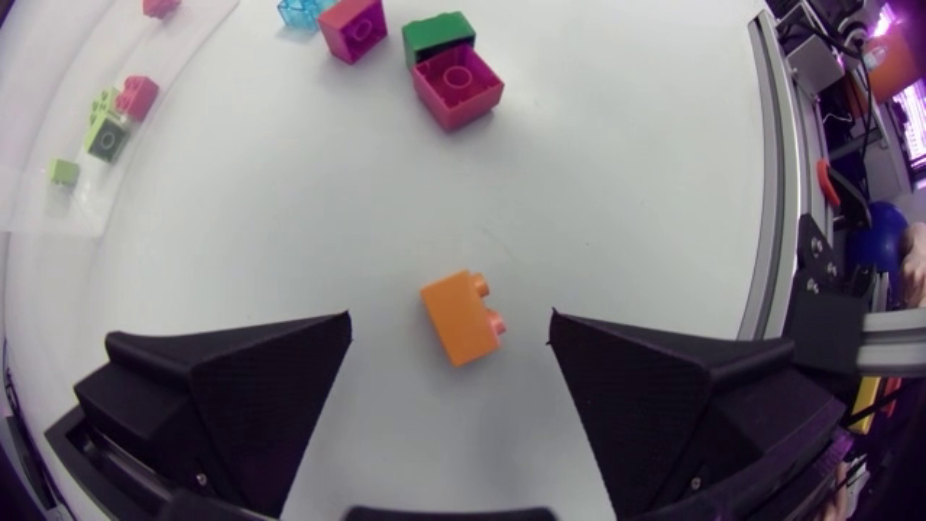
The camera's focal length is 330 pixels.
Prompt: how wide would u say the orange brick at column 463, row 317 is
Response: 2.0 cm

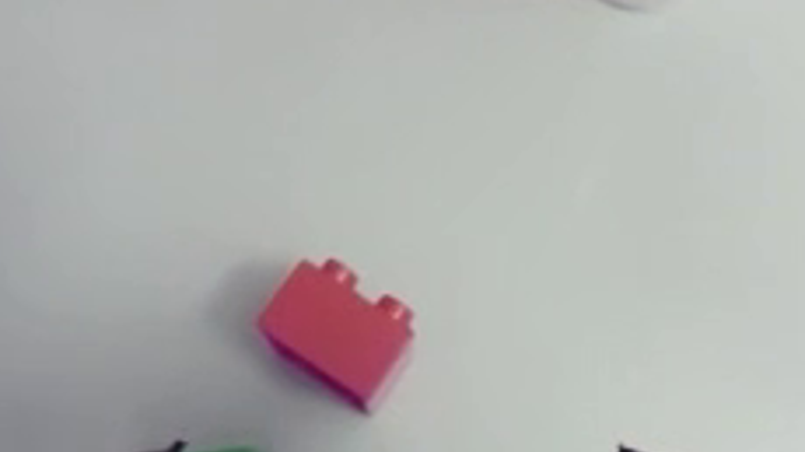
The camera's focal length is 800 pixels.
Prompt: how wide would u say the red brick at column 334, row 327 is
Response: 2.2 cm

